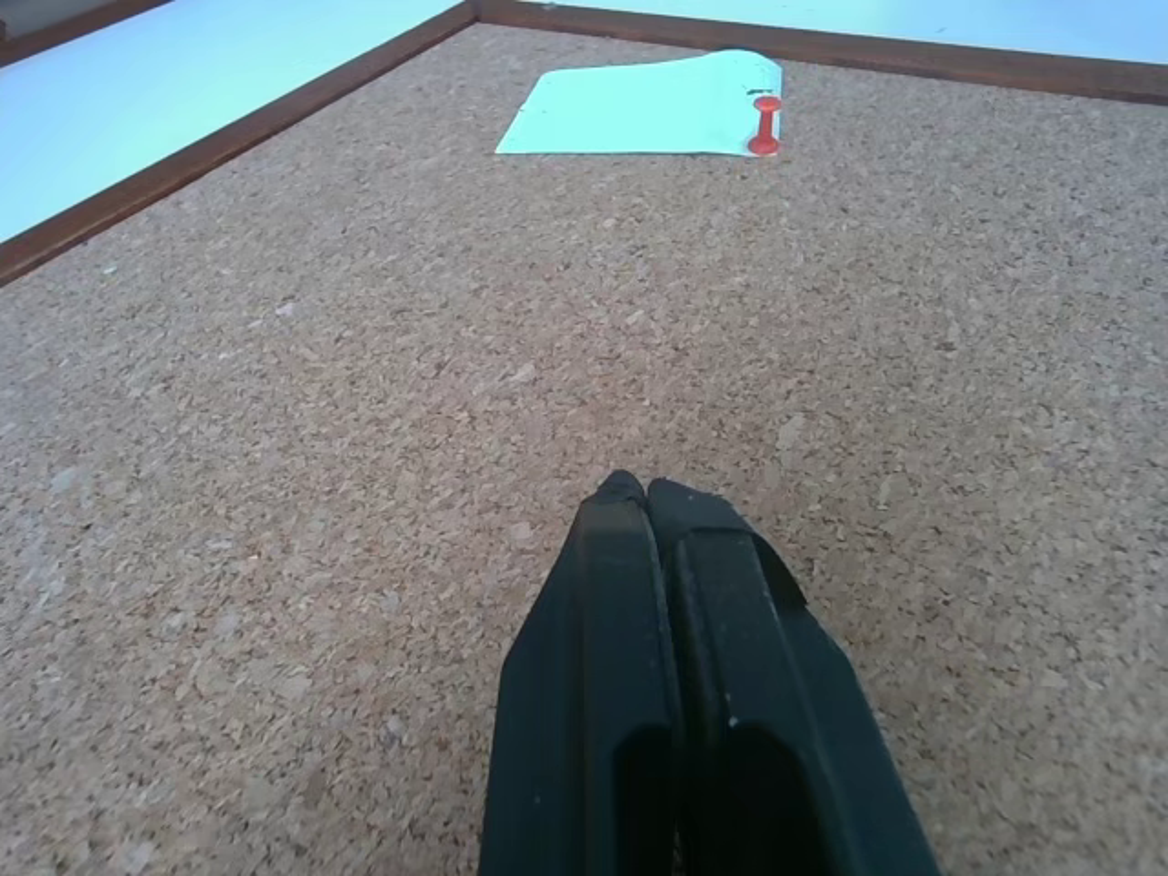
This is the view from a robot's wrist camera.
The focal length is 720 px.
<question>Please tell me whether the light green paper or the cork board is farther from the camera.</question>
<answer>the light green paper</answer>
